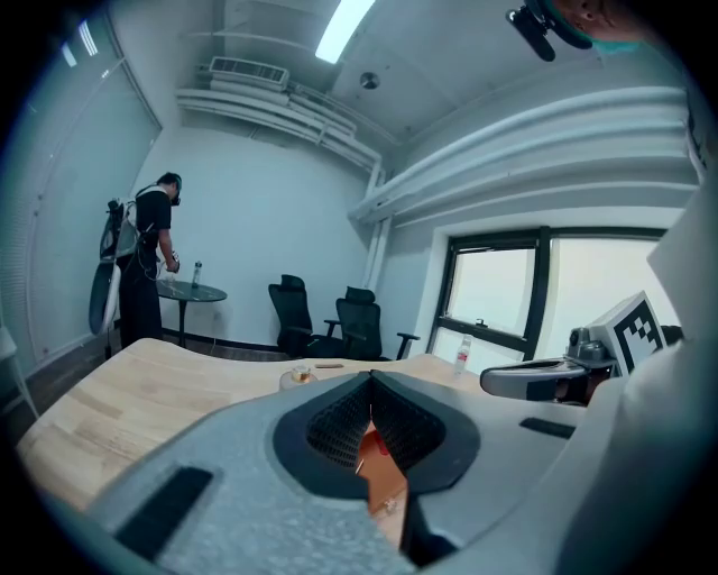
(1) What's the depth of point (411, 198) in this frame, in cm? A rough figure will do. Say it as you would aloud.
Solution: One hundred forty-six centimetres.
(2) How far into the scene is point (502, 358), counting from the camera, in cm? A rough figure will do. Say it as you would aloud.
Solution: One hundred seven centimetres.
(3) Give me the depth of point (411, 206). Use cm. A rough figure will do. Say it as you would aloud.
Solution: One hundred fifty-eight centimetres.
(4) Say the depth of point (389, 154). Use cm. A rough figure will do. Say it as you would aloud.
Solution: Two hundred twenty-two centimetres.
